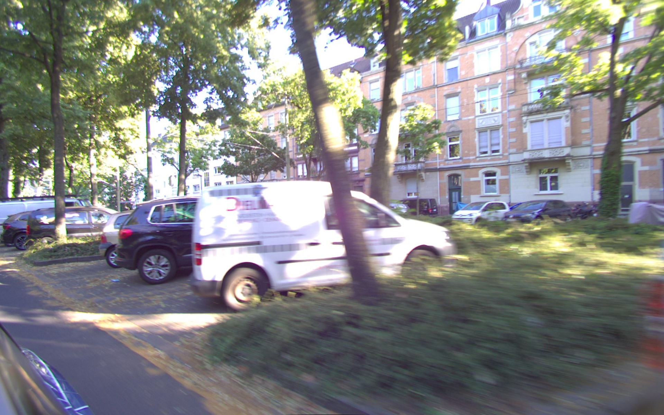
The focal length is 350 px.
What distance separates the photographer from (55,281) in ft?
25.2

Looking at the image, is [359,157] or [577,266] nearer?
[577,266]

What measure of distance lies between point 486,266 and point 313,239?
10.5 ft

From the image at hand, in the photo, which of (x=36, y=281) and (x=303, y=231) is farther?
(x=36, y=281)

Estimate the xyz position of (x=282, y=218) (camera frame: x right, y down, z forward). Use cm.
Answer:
(-63, 17, 487)

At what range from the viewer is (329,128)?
316 centimetres

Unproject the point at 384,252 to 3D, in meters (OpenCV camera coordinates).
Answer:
(0.85, 0.68, 5.13)

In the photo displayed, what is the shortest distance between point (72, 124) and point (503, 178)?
1295 inches

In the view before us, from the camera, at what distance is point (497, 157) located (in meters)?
31.8

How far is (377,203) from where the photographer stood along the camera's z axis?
5.25m

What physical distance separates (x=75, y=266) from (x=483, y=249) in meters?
10.4

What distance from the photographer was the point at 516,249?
6.20 metres

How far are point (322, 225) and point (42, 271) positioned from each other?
8.69 meters

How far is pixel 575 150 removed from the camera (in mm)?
28037

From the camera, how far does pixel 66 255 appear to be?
1033 cm

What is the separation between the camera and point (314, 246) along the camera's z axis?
4892mm

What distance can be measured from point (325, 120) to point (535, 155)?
103ft

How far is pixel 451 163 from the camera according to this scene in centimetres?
3447

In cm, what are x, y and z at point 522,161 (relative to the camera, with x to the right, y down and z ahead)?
(1708, -383, 3020)

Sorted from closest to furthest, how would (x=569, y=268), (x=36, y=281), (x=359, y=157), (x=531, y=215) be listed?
1. (x=569, y=268)
2. (x=36, y=281)
3. (x=531, y=215)
4. (x=359, y=157)

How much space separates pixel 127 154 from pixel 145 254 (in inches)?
973

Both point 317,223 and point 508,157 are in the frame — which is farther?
point 508,157

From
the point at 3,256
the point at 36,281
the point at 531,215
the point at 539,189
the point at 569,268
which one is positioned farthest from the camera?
the point at 539,189
